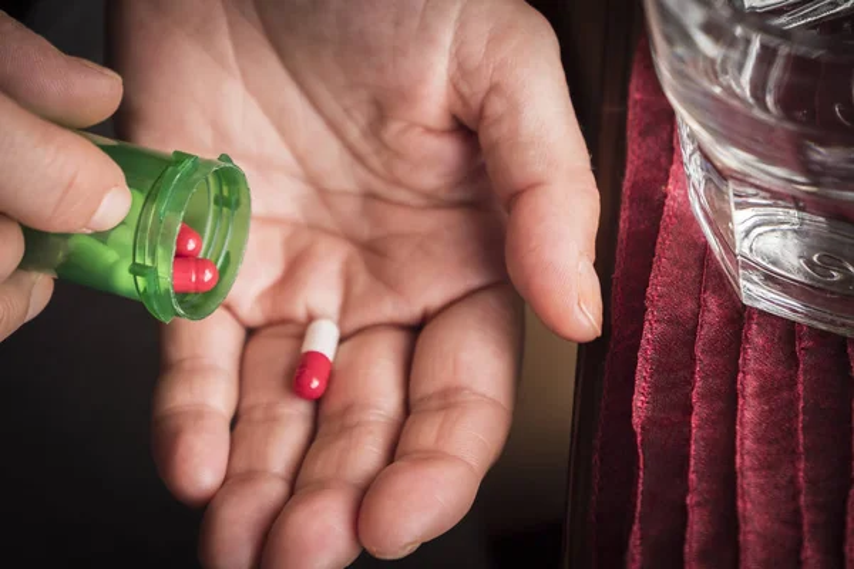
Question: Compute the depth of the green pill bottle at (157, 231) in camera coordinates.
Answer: 10 in

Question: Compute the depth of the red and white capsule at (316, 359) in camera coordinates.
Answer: 11 in

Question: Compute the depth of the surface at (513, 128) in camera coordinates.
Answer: 11 in

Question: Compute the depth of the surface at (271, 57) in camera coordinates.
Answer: 13 in

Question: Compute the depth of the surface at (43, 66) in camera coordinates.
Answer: 11 in

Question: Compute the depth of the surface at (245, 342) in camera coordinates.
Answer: 12 in

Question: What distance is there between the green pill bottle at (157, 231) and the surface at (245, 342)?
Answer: 2 in

